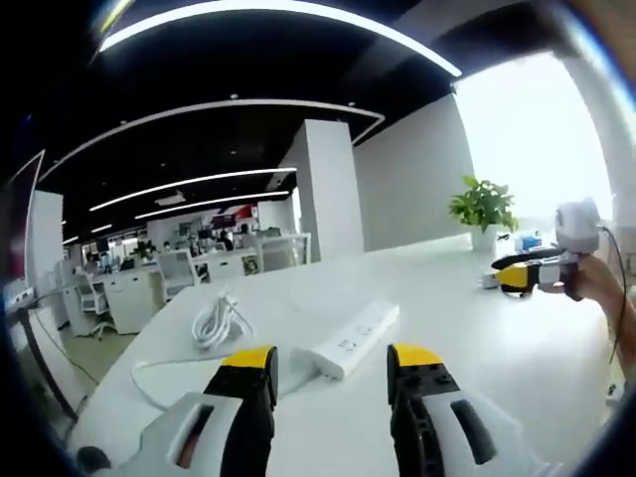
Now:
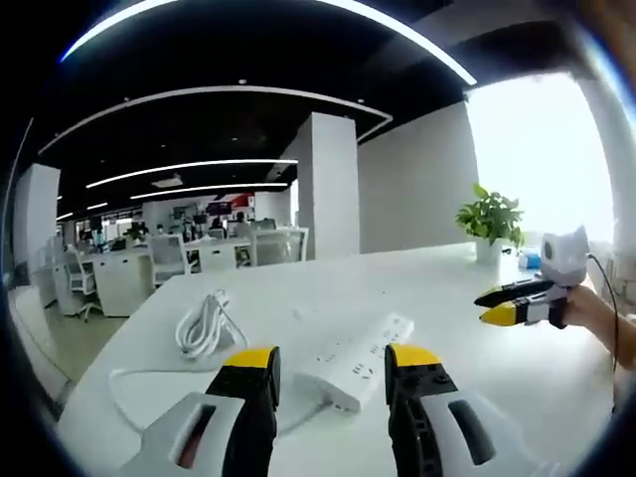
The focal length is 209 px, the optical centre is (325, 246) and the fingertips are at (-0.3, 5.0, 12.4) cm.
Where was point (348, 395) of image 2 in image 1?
[334, 364]
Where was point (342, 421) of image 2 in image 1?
[329, 386]
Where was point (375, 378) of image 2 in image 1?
[358, 350]
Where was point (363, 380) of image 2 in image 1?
[347, 352]
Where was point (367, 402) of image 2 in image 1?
[350, 372]
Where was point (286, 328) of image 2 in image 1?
[289, 319]
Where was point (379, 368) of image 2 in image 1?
[363, 343]
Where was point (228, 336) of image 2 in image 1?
[237, 328]
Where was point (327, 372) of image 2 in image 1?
[318, 346]
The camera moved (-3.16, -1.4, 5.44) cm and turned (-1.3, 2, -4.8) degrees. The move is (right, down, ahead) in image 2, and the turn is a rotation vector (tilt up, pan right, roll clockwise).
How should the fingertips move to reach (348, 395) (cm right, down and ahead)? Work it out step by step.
Same point in image 1: (334, 364)
Lens distortion: too large to triangulate
Estimated depth ≈ 17.4 cm
Right of the camera ≈ 2.4 cm
Down from the camera ≈ 15.4 cm
From the fingertips = (right, down, depth) − fingertips = (2.4, 15.4, 17.4) − (-0.3, 5.0, 12.4) = (2.7, 10.4, 5.0) cm
Is that point where the fingertips would close? no
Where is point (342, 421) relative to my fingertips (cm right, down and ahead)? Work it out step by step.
Same point in image 1: (329, 386)
Lens distortion: too large to triangulate
Estimated depth ≈ 15.0 cm
Right of the camera ≈ 1.7 cm
Down from the camera ≈ 17.2 cm
From the fingertips = (right, down, depth) − fingertips = (1.7, 17.2, 15.0) − (-0.3, 5.0, 12.4) = (2.0, 12.2, 2.6) cm
Is that point where the fingertips would close? no
